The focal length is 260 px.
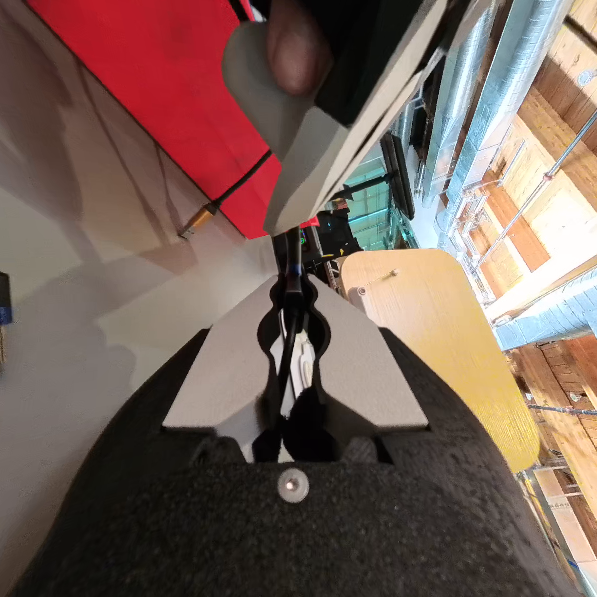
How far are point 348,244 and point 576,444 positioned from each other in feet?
15.80

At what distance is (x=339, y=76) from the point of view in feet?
0.26

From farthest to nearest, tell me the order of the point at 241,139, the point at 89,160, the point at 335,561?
the point at 241,139, the point at 89,160, the point at 335,561

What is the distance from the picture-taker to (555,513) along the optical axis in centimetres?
381.0

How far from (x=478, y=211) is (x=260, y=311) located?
5217mm

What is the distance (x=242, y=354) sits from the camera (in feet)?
0.27

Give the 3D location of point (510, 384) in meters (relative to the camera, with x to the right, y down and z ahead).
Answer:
(0.315, 0.128, 0.391)

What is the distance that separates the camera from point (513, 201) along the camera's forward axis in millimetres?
3974

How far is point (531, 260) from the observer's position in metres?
3.65

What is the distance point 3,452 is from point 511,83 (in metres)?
4.00

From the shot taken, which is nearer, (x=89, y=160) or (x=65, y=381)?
(x=65, y=381)

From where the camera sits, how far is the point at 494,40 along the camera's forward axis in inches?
126.47

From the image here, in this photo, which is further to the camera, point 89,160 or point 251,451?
point 89,160

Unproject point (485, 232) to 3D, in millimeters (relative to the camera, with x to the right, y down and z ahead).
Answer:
(3454, -1215, 4900)

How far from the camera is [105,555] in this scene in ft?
0.13

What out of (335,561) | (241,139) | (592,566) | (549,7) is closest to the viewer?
(335,561)

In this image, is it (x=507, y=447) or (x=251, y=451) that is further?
(x=507, y=447)

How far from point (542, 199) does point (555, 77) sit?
1292mm

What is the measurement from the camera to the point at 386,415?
0.07 metres

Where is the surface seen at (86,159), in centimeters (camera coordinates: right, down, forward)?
(-11.8, -7.7, 14.8)

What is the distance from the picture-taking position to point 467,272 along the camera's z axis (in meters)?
4.83

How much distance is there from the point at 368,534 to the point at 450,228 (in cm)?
561.9

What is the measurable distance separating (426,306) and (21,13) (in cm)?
46.5
